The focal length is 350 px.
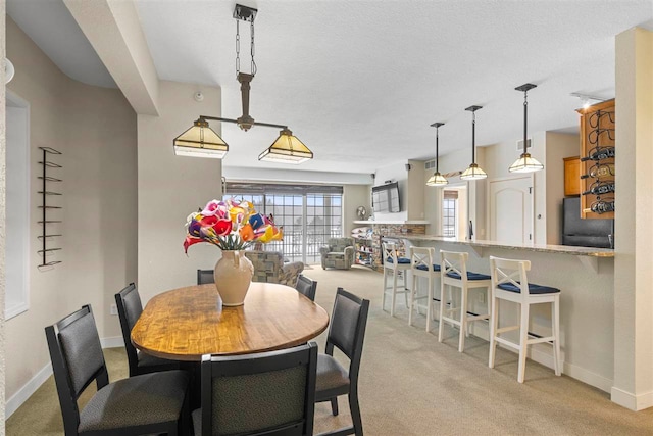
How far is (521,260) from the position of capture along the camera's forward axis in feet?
9.93

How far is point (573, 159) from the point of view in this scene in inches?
206

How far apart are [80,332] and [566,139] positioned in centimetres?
631

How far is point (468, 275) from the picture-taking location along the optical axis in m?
3.51

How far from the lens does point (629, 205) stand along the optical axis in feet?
7.80

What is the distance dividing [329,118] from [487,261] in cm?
253

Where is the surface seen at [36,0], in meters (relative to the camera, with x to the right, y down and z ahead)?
(-1.71, -1.28, 2.08)

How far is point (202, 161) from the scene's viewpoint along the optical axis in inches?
131

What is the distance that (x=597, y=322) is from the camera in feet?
8.69

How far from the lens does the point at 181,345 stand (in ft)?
4.40

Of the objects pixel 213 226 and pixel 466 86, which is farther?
pixel 466 86

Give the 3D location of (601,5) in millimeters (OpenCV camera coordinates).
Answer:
(1690, -1305, 2170)

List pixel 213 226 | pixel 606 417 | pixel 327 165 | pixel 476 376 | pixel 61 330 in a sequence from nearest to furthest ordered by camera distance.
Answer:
pixel 61 330, pixel 213 226, pixel 606 417, pixel 476 376, pixel 327 165

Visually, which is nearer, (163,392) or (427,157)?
(163,392)

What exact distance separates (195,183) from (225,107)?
117cm

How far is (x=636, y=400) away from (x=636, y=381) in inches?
4.7

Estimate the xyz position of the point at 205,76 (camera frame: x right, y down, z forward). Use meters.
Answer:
(-1.08, -1.27, 3.15)

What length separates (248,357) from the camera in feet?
3.52

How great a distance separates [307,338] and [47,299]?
2.59 meters

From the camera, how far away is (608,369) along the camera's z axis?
2.56 metres

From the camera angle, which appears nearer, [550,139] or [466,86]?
[466,86]

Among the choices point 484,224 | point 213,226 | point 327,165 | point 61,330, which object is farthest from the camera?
point 327,165

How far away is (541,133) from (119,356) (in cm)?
604
